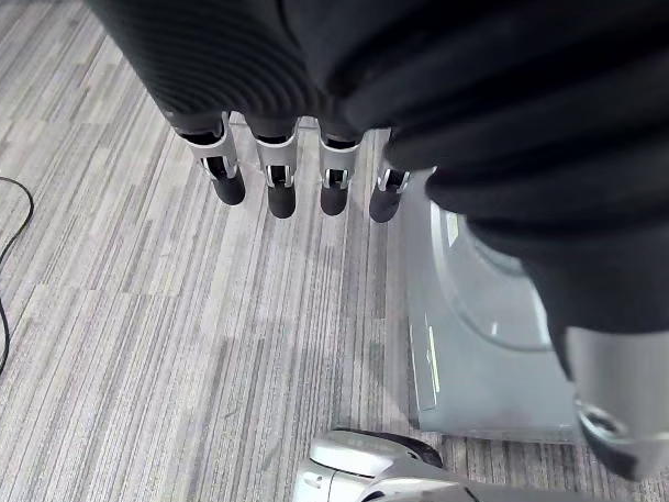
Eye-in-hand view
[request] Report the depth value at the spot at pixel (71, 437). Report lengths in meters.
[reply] 0.581 meters from the camera.
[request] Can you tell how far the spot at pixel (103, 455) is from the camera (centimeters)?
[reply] The depth is 56.8 centimeters.
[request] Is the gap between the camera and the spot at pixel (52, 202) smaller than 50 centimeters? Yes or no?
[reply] No
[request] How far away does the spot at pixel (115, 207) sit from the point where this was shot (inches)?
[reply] 31.9 inches, roughly.
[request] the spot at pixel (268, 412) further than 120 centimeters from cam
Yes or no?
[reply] No
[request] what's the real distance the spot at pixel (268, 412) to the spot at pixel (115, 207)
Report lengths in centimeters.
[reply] Approximately 60.4 centimeters.
